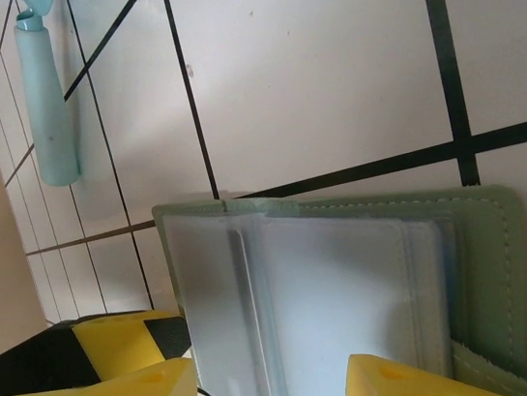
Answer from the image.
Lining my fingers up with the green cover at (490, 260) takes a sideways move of 4.9 cm right.
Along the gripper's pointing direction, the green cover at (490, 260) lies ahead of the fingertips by 0.6 cm.
